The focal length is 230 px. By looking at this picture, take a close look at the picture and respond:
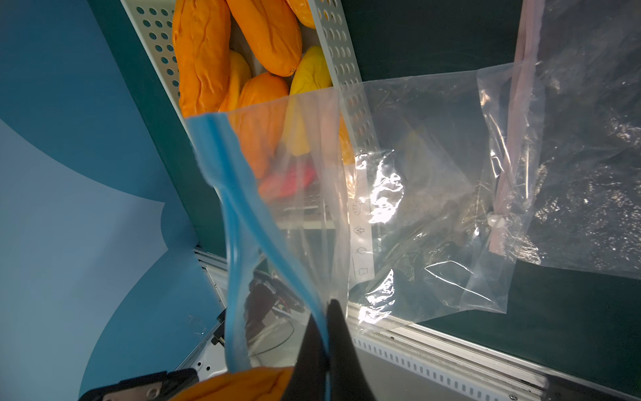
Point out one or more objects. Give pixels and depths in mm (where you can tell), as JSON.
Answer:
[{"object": "white perforated basket", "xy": [333, 51], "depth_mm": 192}, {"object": "mango", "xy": [239, 387]}, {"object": "clear zip-top bag", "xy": [313, 173]}]

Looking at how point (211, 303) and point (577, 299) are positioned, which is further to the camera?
point (211, 303)

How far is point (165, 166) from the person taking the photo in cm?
58.4

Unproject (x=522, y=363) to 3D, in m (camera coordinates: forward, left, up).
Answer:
(0.323, -0.278, -0.209)

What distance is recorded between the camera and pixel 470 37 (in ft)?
0.63

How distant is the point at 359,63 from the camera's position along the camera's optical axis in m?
0.24

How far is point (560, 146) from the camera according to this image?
197mm

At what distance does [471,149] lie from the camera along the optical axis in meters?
0.23

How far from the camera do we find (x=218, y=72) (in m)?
0.26

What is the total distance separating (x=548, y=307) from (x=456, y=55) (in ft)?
0.94

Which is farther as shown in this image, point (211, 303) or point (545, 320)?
point (211, 303)

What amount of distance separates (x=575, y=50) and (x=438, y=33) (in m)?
0.10

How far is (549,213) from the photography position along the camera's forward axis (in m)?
0.22

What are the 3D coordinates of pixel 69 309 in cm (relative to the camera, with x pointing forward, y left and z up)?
(50.8, 54.9, -22.1)

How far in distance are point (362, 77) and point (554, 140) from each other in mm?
187

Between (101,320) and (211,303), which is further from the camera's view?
(211,303)

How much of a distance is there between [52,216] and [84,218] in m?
0.05

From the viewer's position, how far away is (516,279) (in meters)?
0.27
